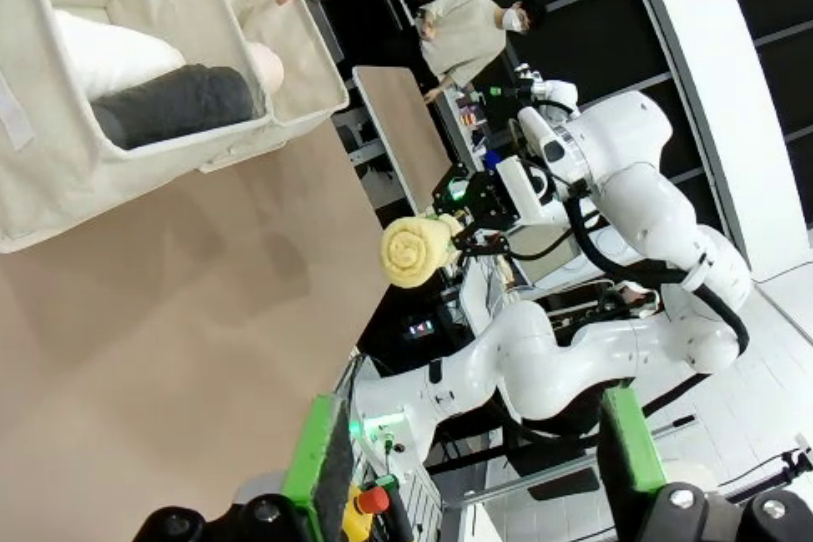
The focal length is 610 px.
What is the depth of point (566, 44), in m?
4.044
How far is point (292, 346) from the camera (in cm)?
69.9
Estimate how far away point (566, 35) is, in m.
4.020
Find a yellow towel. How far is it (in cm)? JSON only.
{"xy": [414, 244], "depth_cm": 70.3}
